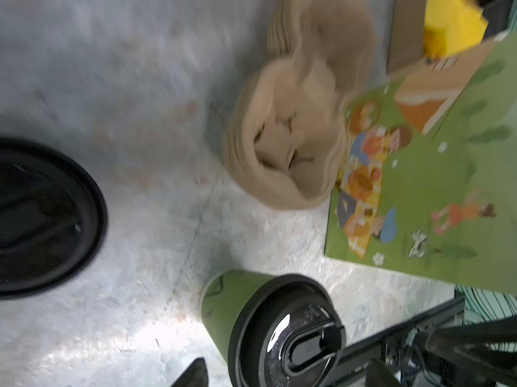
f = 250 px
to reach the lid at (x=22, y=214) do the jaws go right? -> no
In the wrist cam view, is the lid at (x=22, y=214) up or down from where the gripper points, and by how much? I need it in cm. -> Jog 3.3 centimetres up.
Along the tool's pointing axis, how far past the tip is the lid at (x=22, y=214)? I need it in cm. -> Looks like 6.5 centimetres.
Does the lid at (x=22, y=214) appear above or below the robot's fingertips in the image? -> The lid at (x=22, y=214) appears above the robot's fingertips in the image.
